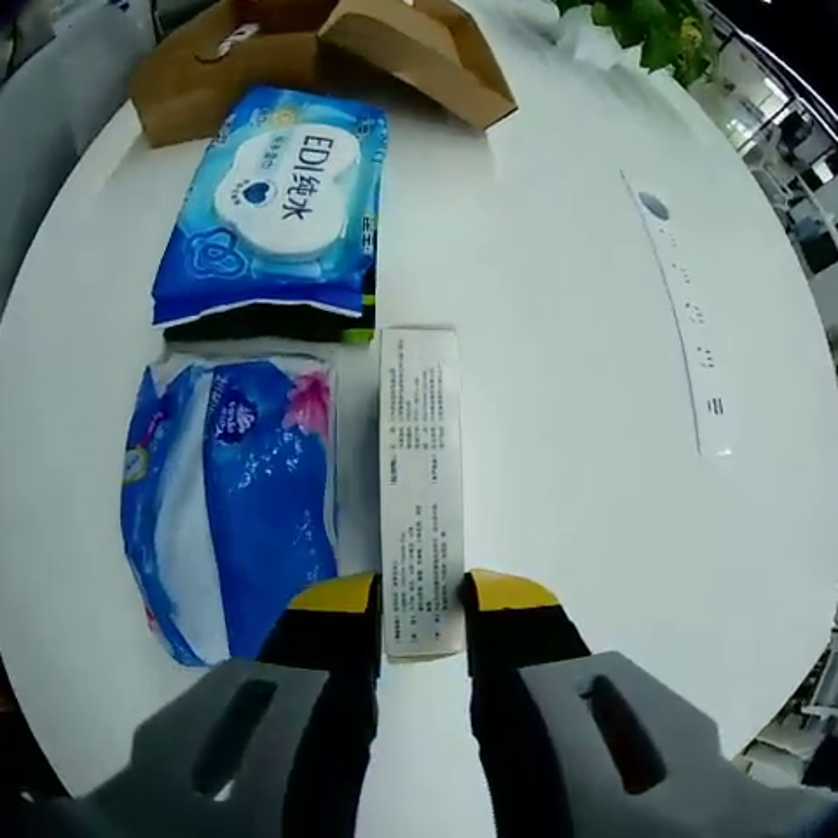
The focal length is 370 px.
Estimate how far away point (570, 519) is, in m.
0.191
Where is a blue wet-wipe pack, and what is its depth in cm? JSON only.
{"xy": [278, 213], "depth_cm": 15.1}
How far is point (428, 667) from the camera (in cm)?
16.0
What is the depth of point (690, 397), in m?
0.230
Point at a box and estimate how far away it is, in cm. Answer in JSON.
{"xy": [418, 379], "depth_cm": 12.5}
